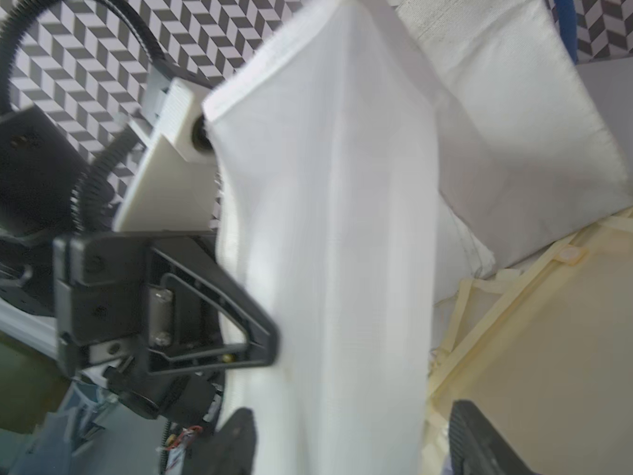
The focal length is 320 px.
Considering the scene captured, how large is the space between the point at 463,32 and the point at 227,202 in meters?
0.203

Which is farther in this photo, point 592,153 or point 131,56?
point 131,56

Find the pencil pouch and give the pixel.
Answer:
[338,240]

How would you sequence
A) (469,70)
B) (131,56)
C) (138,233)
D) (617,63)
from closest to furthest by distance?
(138,233) → (469,70) → (617,63) → (131,56)

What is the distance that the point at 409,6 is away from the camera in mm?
219

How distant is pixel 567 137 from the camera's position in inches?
9.23

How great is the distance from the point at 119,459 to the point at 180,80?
653mm

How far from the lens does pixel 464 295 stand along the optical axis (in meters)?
0.311

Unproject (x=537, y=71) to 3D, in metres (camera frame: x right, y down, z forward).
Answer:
(0.158, -0.110, 0.217)

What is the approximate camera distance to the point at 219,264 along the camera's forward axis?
0.150 meters

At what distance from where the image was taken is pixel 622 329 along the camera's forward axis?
0.203 m

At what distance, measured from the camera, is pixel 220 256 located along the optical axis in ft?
0.487

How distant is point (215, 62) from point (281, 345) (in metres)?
0.593

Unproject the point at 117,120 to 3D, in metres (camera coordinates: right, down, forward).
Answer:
(-0.353, -0.194, 0.591)

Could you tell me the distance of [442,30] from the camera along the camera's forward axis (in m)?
0.221

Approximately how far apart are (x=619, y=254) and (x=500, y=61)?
0.170 metres

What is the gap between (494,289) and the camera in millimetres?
293

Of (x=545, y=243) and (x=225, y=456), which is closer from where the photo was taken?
(x=225, y=456)
